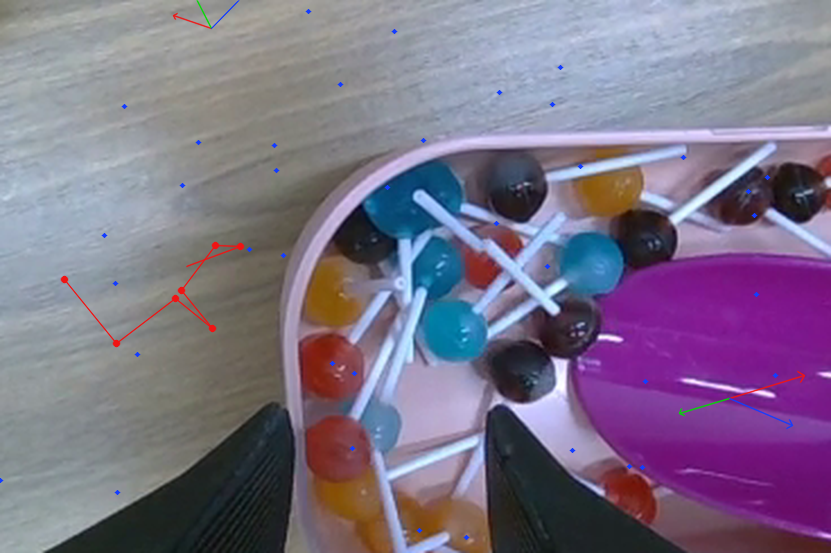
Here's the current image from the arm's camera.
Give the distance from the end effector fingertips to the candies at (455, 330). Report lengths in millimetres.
47 millimeters.

